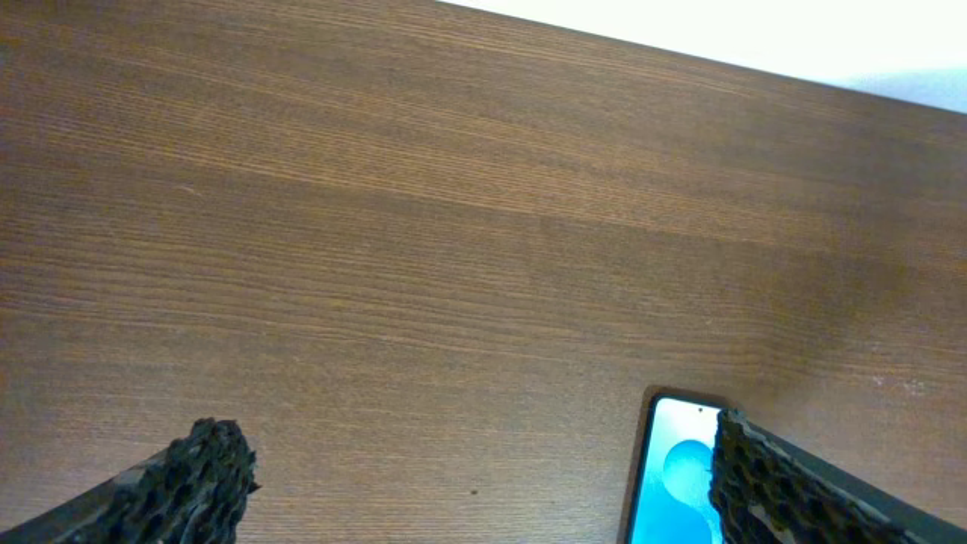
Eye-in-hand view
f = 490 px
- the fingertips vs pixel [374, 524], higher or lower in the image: higher
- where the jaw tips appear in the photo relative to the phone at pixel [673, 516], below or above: above
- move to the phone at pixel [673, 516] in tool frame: 13.8 cm right, 24.4 cm down and 17.1 cm forward
